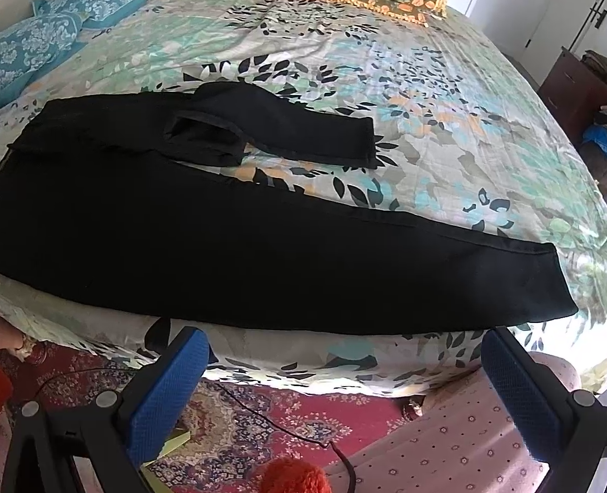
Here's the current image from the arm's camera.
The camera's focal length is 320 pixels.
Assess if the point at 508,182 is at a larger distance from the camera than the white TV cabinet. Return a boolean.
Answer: No white TV cabinet in this image
Does the gap between the lens and the point at 165,482 exceed 30 centimetres? Return a boolean.
Answer: True
Give me the depth of the point at 461,421. Answer in centimeters.
Answer: About 22.1 centimetres
Find the dark cabinet. Give the pixel, then the depth in centimeters.
Answer: 584,92, 113.0 centimetres
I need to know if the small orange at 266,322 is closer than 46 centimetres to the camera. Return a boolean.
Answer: No small orange visible
